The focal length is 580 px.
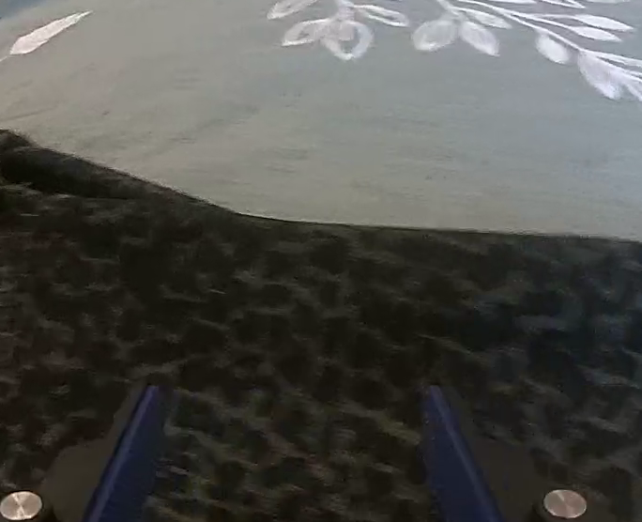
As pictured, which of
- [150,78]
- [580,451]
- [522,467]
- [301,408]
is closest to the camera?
[522,467]

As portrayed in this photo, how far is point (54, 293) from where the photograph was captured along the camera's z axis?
0.182 metres

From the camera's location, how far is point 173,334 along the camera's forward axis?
6.54 inches

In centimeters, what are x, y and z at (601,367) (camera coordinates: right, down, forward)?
(7.4, 2.8, 13.7)

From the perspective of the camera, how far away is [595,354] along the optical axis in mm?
138

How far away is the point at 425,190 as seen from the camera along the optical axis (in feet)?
0.756

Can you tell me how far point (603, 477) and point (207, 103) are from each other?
254 millimetres

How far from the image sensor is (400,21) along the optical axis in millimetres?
325

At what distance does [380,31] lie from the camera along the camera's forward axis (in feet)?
1.045

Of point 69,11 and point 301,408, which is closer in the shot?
point 301,408

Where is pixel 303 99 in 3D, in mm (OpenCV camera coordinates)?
(-8, -82, 284)

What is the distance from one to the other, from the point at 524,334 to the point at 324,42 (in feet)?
0.765

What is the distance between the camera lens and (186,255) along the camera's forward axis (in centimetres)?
17.5

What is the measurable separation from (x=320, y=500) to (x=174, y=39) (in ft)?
1.030

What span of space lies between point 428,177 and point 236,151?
0.091m

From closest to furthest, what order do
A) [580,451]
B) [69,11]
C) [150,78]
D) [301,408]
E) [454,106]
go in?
1. [580,451]
2. [301,408]
3. [454,106]
4. [150,78]
5. [69,11]

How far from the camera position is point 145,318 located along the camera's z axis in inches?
6.71

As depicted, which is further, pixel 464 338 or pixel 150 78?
pixel 150 78

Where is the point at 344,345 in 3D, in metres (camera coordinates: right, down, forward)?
(0.006, 0.022, 0.152)

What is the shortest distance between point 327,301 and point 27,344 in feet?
0.334

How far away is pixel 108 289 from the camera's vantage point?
17.7 cm

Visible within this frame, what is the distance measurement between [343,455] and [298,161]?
14.8 cm
